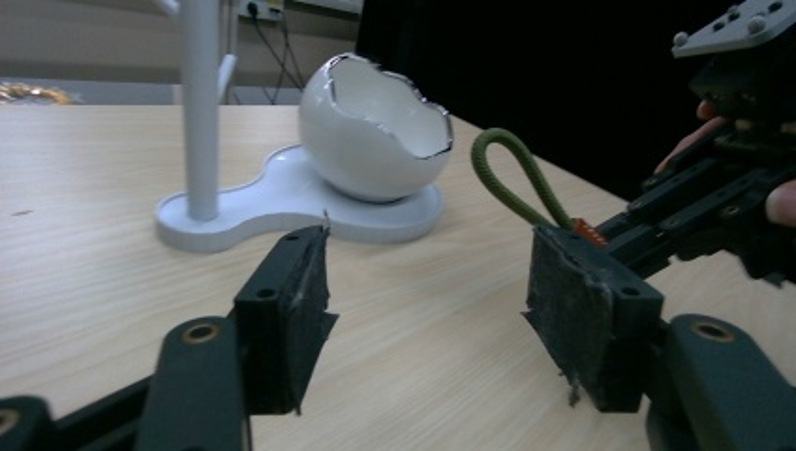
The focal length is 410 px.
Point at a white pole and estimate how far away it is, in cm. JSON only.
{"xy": [199, 17], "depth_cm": 20.8}
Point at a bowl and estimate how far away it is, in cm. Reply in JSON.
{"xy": [374, 130], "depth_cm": 29.1}
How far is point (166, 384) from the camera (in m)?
0.055
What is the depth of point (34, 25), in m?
1.169
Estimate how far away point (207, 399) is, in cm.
5.3
